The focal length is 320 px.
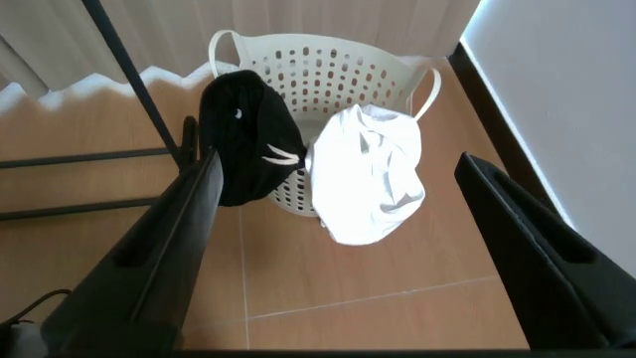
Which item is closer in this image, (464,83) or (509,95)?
(509,95)

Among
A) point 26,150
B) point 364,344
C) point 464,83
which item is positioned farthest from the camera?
point 464,83

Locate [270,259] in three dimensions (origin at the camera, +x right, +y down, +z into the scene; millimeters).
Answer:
(-111, 200, 814)

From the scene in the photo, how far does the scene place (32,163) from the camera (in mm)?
896

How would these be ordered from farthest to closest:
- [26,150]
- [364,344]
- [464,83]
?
[464,83] → [26,150] → [364,344]

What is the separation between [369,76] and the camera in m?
0.808

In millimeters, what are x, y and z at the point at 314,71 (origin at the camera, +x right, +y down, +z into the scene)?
(-1, -283, 842)

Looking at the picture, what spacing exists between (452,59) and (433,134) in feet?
1.247

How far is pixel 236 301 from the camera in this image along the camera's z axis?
75.8cm

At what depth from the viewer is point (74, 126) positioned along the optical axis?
982 mm

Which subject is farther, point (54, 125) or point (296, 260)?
point (54, 125)

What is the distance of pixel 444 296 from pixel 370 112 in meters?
0.511

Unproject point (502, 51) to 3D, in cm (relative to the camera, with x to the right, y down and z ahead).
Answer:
(57.8, -39.6, 98.5)

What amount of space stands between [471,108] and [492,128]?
0.119 meters

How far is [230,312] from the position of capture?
0.746 meters

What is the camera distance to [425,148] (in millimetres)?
1027

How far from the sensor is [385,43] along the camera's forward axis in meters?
1.155

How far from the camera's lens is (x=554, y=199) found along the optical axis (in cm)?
85.6

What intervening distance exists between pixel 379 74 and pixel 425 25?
0.471 metres

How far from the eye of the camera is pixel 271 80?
32.38 inches

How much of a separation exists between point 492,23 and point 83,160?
130.5 cm

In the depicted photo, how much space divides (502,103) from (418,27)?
14.99 inches
